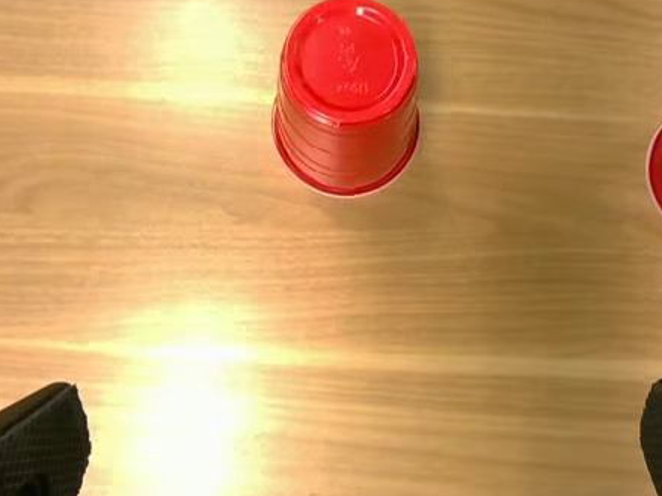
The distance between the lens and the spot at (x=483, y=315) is 14.6 inches.
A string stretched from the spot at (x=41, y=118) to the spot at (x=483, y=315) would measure 12.1 inches.
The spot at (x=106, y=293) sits 14.7 inches from the camera.
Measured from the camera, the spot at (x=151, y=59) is 15.0 inches away.
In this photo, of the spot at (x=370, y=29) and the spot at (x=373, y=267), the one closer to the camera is the spot at (x=370, y=29).
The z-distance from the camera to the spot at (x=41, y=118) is 14.9 inches.
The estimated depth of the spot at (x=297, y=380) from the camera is 14.5 inches.
